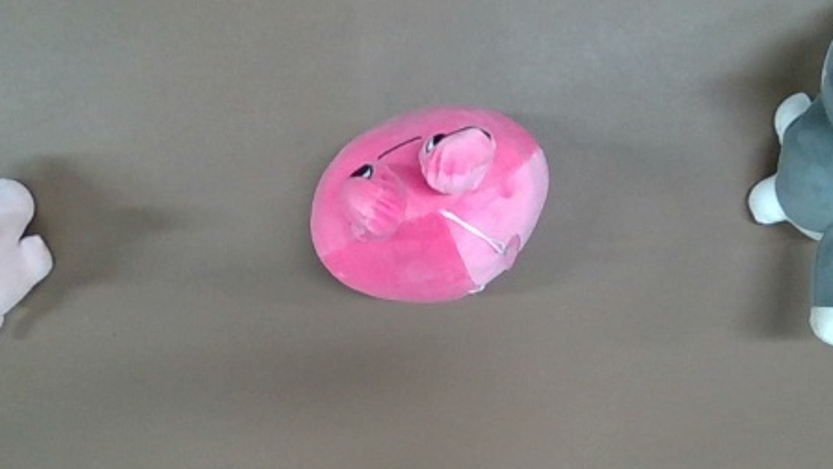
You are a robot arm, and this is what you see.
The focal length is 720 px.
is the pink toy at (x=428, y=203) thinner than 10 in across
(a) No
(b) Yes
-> b
